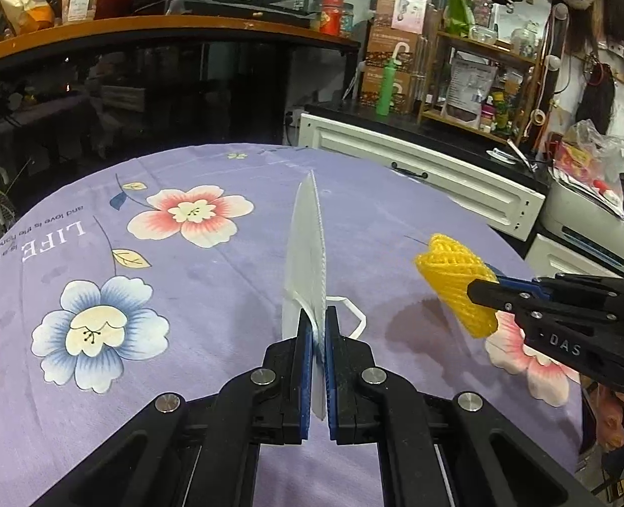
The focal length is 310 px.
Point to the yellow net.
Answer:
[456, 283]

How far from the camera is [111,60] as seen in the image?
1.434m

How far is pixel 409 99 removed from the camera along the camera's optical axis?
3.135 feet

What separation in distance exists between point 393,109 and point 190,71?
4.013ft

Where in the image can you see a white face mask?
(305,252)

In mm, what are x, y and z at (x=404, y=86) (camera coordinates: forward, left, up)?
(939, -326, 590)

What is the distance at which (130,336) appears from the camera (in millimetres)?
220

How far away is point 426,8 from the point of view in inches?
29.96

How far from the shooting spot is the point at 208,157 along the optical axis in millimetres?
539

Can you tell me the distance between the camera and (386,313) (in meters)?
0.280

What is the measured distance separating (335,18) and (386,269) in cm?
98.6

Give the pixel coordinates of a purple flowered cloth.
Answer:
[167,303]

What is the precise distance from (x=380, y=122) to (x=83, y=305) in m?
0.847

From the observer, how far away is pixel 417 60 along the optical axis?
880mm

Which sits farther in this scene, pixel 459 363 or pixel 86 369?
pixel 459 363

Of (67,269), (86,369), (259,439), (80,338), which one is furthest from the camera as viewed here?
(67,269)

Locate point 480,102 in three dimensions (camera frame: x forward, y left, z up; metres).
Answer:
(0.783, -0.534, 0.473)

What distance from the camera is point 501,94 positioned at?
78.3 cm

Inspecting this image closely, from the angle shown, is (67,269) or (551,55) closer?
(67,269)

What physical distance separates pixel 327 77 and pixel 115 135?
1219 mm
